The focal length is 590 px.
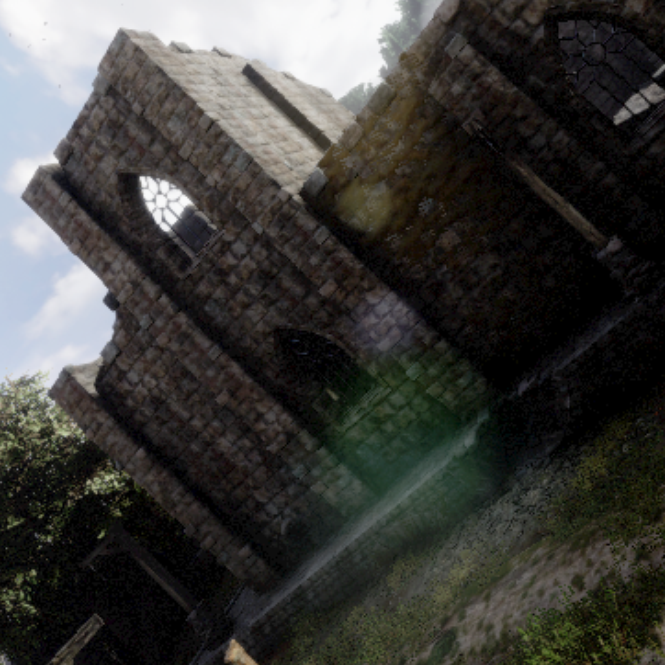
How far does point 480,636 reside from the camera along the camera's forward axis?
9.91m

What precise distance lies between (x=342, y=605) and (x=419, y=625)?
4879 mm

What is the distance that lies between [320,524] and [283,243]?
8474 millimetres

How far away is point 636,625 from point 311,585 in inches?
402

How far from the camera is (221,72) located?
17404 mm

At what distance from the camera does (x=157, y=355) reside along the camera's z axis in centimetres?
1774

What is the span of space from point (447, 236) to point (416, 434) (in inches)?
212

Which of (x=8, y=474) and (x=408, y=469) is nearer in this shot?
(x=408, y=469)

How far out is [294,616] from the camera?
55.2ft

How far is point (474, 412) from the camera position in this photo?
14.5 meters

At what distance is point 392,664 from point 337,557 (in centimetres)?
415

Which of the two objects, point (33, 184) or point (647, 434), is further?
point (33, 184)

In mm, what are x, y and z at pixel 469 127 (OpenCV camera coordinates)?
(2399, -3608, 9772)

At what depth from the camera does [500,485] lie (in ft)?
44.0

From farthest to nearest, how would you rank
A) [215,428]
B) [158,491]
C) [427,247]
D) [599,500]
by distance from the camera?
1. [158,491]
2. [215,428]
3. [427,247]
4. [599,500]

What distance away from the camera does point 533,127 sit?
11591mm

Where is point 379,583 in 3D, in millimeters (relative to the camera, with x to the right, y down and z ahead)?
(1178, 5882, 14950)

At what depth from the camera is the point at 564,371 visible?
11.6 meters

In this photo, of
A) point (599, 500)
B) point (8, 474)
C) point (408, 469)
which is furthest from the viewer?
point (8, 474)

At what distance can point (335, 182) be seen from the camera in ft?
45.6

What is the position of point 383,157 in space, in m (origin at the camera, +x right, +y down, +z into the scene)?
(1.19, -4.14, 13.26)

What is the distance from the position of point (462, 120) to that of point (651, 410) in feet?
22.5

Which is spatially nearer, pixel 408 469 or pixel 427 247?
pixel 427 247
